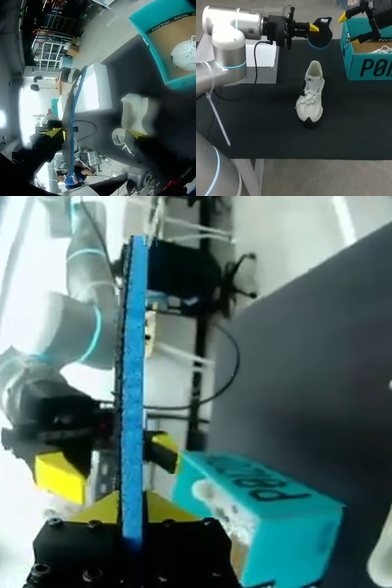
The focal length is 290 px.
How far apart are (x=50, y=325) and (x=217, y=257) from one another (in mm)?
3117

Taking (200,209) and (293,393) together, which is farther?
(200,209)

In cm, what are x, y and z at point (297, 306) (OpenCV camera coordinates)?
(20.9, -16.6, 53.2)

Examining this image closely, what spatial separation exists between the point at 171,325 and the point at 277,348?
280.9 cm

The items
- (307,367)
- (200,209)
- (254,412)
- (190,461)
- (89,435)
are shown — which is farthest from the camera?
(200,209)

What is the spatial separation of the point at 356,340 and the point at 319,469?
20.9 centimetres

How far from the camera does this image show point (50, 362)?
13.95 inches

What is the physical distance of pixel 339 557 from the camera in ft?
1.100

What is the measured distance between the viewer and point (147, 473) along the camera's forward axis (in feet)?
10.438

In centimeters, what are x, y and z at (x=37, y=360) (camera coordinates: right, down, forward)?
(-20.9, -4.2, 33.7)

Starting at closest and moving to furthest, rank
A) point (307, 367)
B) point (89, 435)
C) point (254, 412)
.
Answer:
point (89, 435) → point (307, 367) → point (254, 412)

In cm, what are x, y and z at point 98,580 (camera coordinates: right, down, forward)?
(-2.6, 5.6, 6.8)

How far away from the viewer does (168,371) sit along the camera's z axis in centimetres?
323.8

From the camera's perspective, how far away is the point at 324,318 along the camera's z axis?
452 millimetres

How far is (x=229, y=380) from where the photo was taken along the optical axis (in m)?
0.829

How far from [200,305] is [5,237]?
2.300 metres

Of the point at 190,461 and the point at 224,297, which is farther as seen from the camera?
the point at 224,297

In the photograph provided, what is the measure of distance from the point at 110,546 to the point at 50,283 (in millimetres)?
3429

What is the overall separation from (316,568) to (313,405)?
0.875ft

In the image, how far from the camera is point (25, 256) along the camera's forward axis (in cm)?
270.0

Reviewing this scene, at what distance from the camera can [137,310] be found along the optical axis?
0.307ft

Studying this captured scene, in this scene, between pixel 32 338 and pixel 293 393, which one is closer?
pixel 32 338

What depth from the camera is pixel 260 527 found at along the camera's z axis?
0.309m
